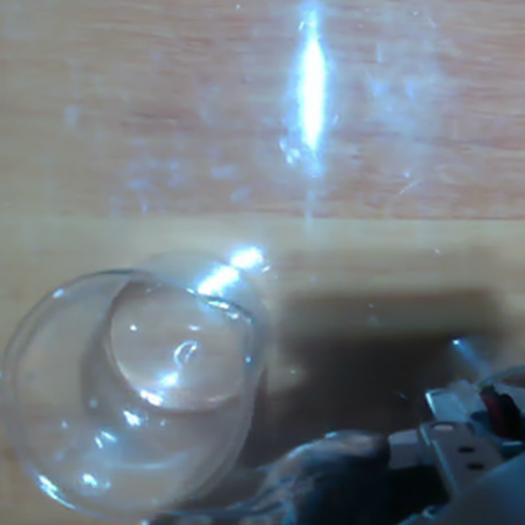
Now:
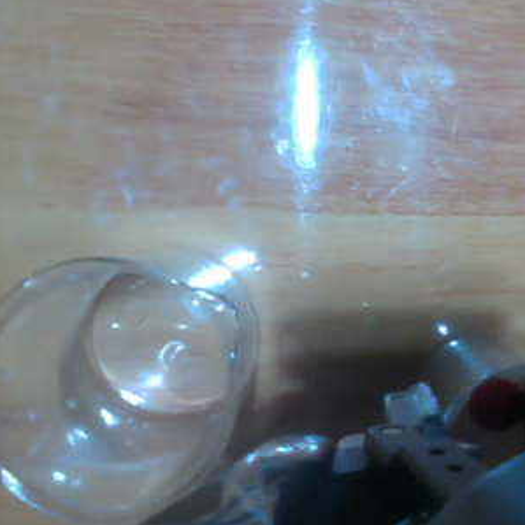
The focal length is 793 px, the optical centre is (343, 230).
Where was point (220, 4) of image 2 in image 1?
[230, 18]
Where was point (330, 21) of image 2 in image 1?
[336, 34]
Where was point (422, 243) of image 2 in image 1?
[425, 246]
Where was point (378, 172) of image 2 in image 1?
[382, 179]
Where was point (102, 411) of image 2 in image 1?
[125, 412]
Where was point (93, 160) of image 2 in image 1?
[111, 169]
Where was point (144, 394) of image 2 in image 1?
[161, 392]
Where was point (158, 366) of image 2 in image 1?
[173, 364]
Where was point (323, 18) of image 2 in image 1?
[329, 31]
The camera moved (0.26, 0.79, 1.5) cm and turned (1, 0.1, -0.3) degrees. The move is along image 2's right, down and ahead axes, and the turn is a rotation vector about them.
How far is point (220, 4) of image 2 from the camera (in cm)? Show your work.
Match in image 1: (230, 18)
Lens distortion: small
Without the rotation = (230, 18) rotated by (-1, -0.1, 0.3) degrees = (230, 32)
Shift in y = 32 − 4 = 28 px
Pixels from centre = 32 − 230 = -198 px
Depth = (focal length × move down − pixels from centre × move ahead) ÷ shift = (793 × 0.79 − (-198) × 1.5) ÷ 28 = (626.47 − (-297)) ÷ 28 = 923.47 ÷ 28 = 33.0 cm
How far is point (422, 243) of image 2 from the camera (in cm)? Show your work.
Match in image 1: (425, 246)
Lens distortion: small
Without the rotation = (425, 246) rotated by (-1, -0.1, 0.3) degrees = (424, 260)
Shift in y = 260 − 243 = 17 px
Pixels from centre = 260 − 230 = 30 px
Depth = (focal length × move down − pixels from centre × move ahead) ÷ shift = (793 × 0.79 − 30 × 1.5) ÷ 17 = (626.47 − 45) ÷ 17 = 581.47 ÷ 17 = 34.2 cm
